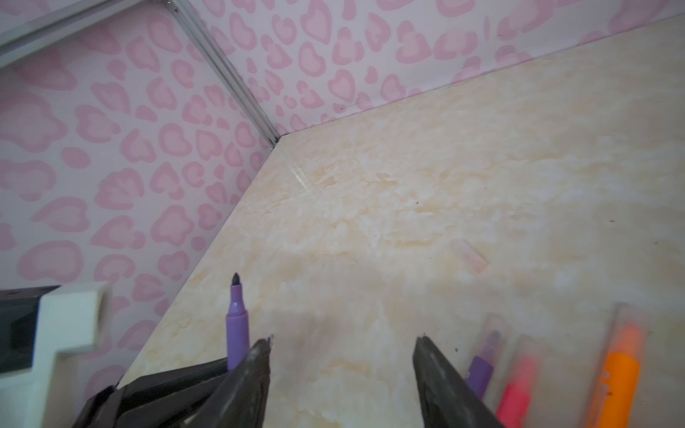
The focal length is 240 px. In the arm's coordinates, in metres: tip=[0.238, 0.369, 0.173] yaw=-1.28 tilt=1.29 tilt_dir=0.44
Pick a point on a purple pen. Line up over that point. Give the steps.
Purple pen: at (236, 317)
Going straight down, the gripper lands at: (433, 413)
Error right in the picture ≈ -0.090 m
Error up in the picture ≈ 0.041 m
Picture right, in the arm's axes = (cos(yaw), sin(yaw)) = (cos(-1.28), sin(-1.28)) = (0.287, -0.958)
Picture up, in the arm's axes = (-sin(yaw), cos(yaw)) = (0.958, 0.287)
Move = error right × picture right + error up × picture up = -0.090 × (0.287, -0.958) + 0.041 × (0.958, 0.287) = (0.013, 0.098) m
Goal = tip + move = (0.238, 0.369) + (0.013, 0.098) = (0.251, 0.467) m
Length of the move = √(0.013² + 0.098²) = 0.099 m
Lined up before the move (within 0.02 m)? 0.099 ≥ 0.02, so no
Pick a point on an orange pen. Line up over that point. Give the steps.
Orange pen: at (617, 382)
Going straight down, the gripper lands at: (433, 413)
Error right in the picture ≈ 0.123 m
Error up in the picture ≈ 0.005 m
Picture right, in the arm's axes = (cos(yaw), sin(yaw)) = (cos(-1.28), sin(-1.28)) = (0.287, -0.958)
Picture up, in the arm's axes = (-sin(yaw), cos(yaw)) = (0.958, 0.287)
Move = error right × picture right + error up × picture up = 0.123 × (0.287, -0.958) + 0.005 × (0.958, 0.287) = (0.040, -0.116) m
Goal = tip + move = (0.238, 0.369) + (0.040, -0.116) = (0.278, 0.253) m
Length of the move = √(0.040² + (-0.116)²) = 0.123 m
Lined up before the move (within 0.02 m)? 0.123 ≥ 0.02, so no
